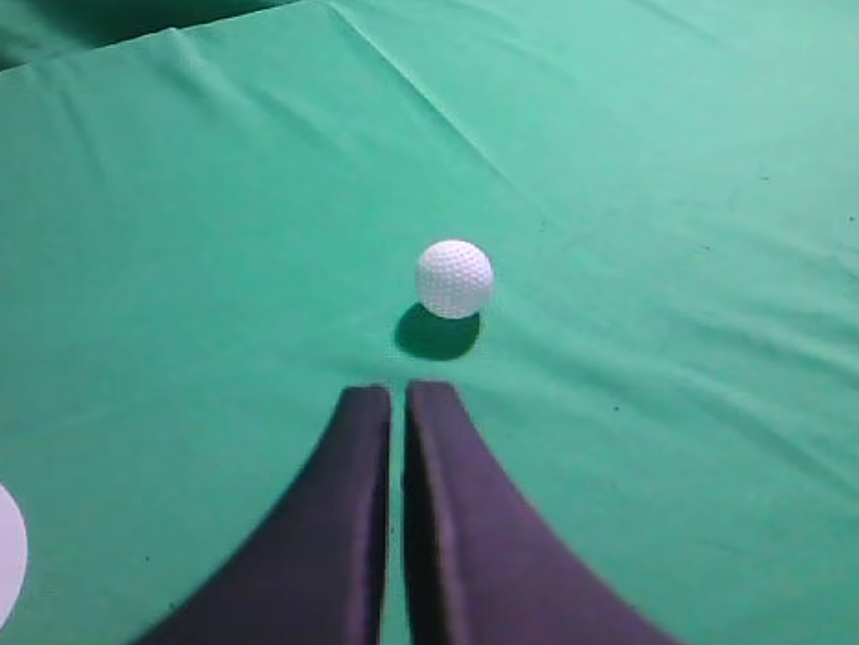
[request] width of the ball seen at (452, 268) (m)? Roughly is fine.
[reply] 0.04 m.
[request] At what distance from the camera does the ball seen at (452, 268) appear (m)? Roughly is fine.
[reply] 0.41 m.
